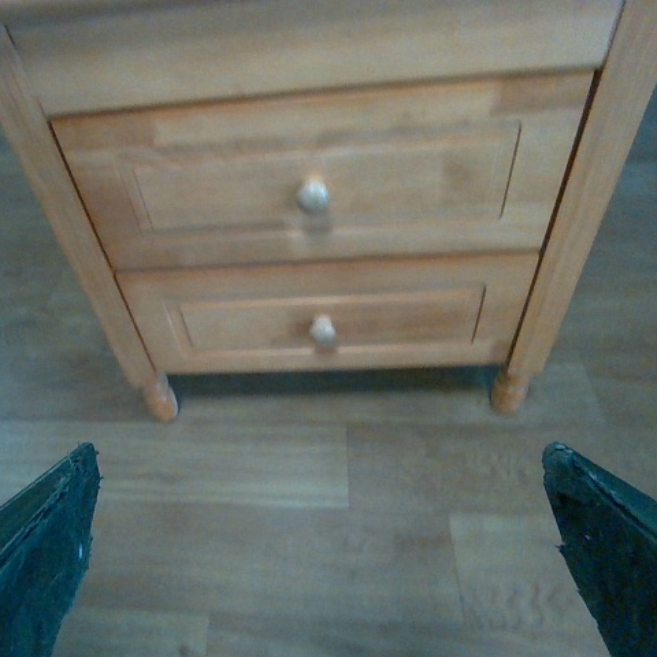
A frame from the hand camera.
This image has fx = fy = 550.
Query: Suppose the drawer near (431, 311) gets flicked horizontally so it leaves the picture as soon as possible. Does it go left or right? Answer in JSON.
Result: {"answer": "right"}
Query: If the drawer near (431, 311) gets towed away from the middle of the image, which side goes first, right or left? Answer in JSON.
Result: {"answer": "right"}
